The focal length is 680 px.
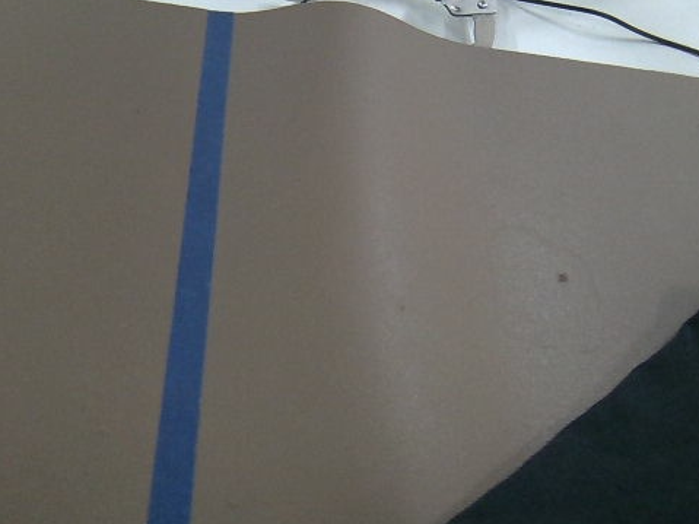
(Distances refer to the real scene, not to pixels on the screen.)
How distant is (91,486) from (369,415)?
0.241 feet

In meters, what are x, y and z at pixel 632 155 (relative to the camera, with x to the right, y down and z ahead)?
(0.114, -0.043, 0.272)

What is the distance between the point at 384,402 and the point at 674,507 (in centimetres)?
8.8

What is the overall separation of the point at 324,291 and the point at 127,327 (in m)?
0.058

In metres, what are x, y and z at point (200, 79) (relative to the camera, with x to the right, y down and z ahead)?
(-0.054, -0.066, 0.251)

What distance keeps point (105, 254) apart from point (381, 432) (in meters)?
0.096

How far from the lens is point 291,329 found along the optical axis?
200mm

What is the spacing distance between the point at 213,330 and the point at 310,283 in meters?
0.033

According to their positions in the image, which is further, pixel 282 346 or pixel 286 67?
pixel 286 67

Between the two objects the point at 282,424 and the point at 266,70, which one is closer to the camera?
the point at 282,424

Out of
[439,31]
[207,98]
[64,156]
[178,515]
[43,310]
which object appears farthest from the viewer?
[439,31]

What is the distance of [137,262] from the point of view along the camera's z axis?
0.669 feet

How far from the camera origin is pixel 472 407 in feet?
0.644

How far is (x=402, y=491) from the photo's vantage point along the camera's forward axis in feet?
0.587

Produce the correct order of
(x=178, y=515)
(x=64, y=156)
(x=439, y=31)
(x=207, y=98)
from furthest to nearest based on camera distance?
(x=439, y=31) → (x=207, y=98) → (x=64, y=156) → (x=178, y=515)

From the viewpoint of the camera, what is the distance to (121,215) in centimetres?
21.2

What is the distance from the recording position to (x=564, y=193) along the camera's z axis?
25.3 cm

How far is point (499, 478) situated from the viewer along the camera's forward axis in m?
0.186

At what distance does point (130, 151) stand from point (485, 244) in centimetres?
12.2

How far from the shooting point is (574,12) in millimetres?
516

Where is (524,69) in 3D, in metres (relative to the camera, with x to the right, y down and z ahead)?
(0.075, -0.082, 0.290)

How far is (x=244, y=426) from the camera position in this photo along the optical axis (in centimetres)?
18.1

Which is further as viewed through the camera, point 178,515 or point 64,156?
point 64,156
